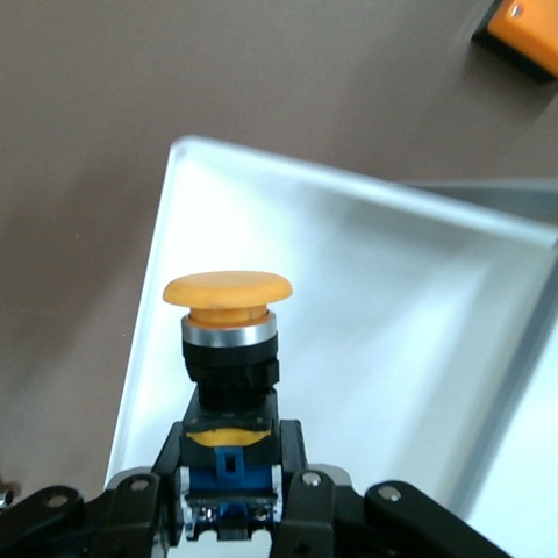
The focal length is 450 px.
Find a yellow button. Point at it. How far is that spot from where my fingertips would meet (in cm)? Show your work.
Where the fingertips would meet: at (235, 444), depth ≈ 16.4 cm
Yellow button: at (222, 299), depth ≈ 12.6 cm
Ahead = object depth - fingertip depth = 12.6 - 16.4 = -3.8 cm
Right of the fingertips ≈ -0.1 cm
Down from the fingertips ≈ -5.5 cm
Distance = √(ahead² + right² + down²) = √((-3.8)² + (-0.1)² + (-5.5)²) = 6.7 cm
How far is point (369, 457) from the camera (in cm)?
24.2
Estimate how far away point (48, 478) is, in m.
0.51
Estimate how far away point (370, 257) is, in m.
0.23
